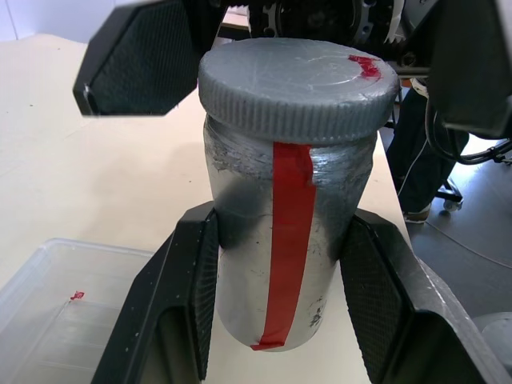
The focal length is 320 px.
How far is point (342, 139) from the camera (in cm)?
6.2
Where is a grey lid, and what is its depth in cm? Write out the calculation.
Location: (278, 90)
Endpoints: (199, 84), (394, 98)
Apparent span = √((394 − 199)² + (98 − 84)²) = 196 px
True span ≈ 4.1 cm
Distance from the camera = focal length × true span / apparent span = 320 × 4.1 / 196 = 6.7 cm
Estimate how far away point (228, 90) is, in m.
0.06
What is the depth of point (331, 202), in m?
0.07
